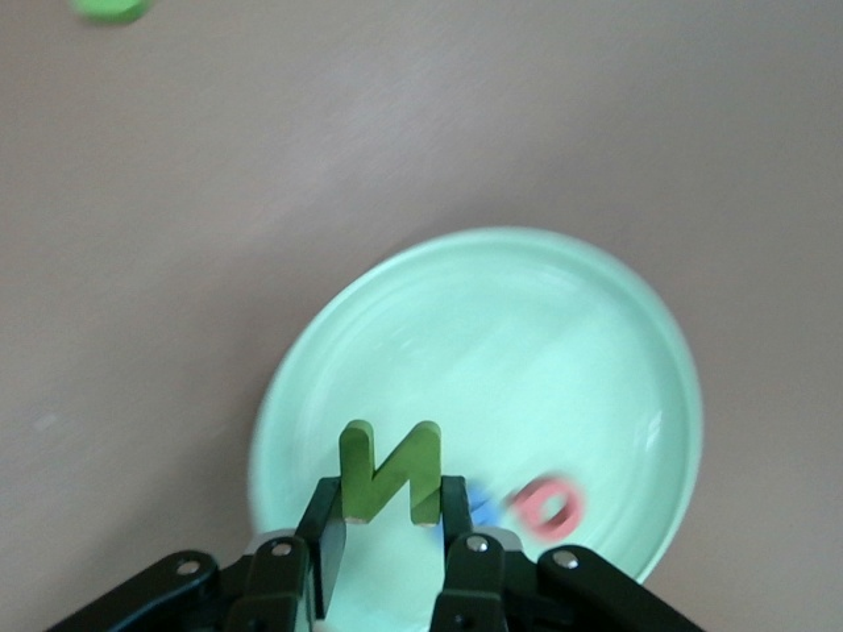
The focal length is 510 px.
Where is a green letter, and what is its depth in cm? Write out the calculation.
Position in the image: (414, 461)
Edges: (342, 471), (441, 473)
Apparent size = √((441 - 342)² + (473 - 471)²) = 99 px
Real size ≈ 3.0 cm
Depth = focal length · real size / apparent size = 510 · 3.0 / 99 = 15.5 cm
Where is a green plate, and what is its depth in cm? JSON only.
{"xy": [519, 339], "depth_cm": 23.5}
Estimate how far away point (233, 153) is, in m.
0.206
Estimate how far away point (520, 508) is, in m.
0.245
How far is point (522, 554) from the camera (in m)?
0.120
